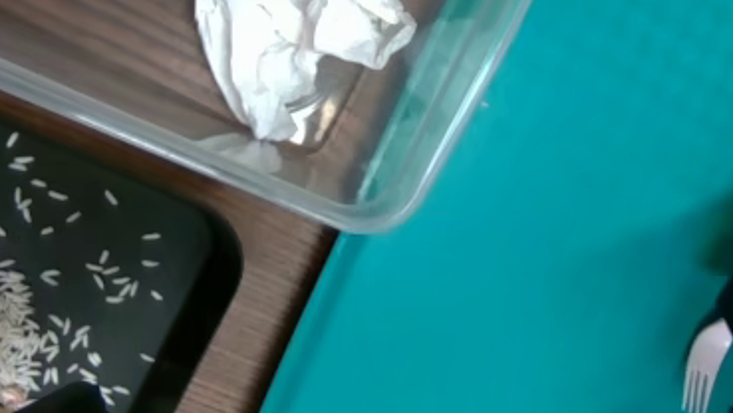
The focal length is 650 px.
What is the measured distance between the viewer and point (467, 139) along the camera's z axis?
0.302 meters

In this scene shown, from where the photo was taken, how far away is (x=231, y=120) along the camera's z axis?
0.896ft

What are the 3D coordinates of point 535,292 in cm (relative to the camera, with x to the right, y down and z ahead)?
(8.7, 4.4, 32.6)

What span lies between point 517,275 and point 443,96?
0.151 meters

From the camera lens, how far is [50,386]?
0.898 ft

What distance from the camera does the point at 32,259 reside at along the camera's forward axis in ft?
0.864

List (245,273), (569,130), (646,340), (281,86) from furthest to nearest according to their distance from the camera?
(646,340), (569,130), (245,273), (281,86)

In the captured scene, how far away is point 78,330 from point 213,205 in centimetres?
7.3

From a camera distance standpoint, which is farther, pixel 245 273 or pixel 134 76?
pixel 245 273

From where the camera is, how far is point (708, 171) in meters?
0.340

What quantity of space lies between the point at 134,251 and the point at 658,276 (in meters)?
0.266

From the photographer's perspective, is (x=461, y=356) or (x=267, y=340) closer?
(x=267, y=340)

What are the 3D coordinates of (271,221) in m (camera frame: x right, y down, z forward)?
(-0.041, 0.006, 0.288)

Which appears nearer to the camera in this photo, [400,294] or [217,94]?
[217,94]

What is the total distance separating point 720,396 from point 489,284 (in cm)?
17.5

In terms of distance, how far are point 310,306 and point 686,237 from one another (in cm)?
20.9

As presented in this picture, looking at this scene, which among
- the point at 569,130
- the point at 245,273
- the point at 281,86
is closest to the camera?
the point at 281,86

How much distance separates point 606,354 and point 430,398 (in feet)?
0.337

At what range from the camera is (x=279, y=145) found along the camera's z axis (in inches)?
10.81

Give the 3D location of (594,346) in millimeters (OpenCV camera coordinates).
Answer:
(124, 76, 341)

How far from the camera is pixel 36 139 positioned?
0.256 metres

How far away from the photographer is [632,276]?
33.9 cm

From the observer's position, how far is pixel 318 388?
1.003ft
